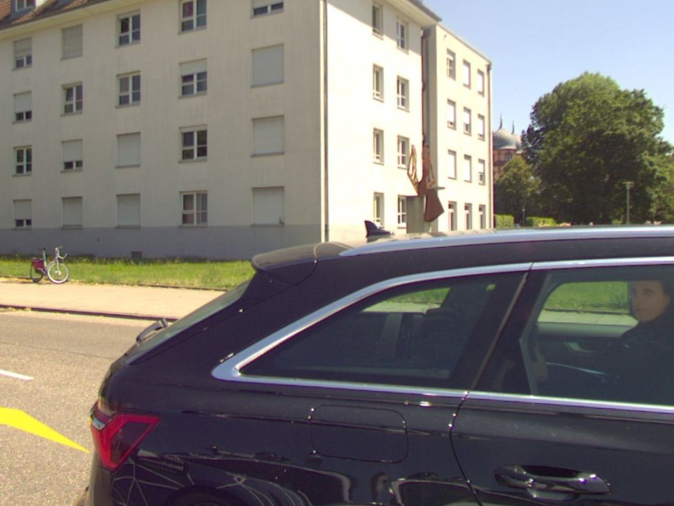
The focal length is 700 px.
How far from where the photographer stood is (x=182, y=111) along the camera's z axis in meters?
28.8

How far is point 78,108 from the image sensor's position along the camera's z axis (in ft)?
105

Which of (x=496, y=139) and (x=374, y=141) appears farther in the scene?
(x=496, y=139)

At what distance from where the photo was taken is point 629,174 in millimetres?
74825

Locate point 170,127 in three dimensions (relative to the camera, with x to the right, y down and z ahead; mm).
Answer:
(-7150, -5262, 29117)

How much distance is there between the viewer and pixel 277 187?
26.8 metres

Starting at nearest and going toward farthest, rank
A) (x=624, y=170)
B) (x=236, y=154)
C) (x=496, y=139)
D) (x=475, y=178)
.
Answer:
(x=236, y=154)
(x=475, y=178)
(x=496, y=139)
(x=624, y=170)

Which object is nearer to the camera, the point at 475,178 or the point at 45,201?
the point at 45,201

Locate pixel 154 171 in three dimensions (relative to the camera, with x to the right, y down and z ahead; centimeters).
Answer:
(-796, -342, 2957)

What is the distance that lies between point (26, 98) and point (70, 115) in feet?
11.5

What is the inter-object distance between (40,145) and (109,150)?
16.0 feet

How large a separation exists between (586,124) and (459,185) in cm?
4409

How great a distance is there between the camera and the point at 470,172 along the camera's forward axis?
41.9m

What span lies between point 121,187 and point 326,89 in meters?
10.9

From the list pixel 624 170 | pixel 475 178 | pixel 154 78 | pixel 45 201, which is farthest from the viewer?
pixel 624 170

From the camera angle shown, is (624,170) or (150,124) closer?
(150,124)

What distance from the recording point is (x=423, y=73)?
34.8 metres

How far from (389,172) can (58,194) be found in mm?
15893

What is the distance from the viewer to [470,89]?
137 feet

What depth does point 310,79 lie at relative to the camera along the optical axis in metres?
26.0

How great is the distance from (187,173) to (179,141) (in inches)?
56.1

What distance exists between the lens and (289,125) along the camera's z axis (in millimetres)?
26567

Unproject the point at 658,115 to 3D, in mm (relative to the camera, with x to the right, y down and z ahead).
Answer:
(33052, -14089, 77711)
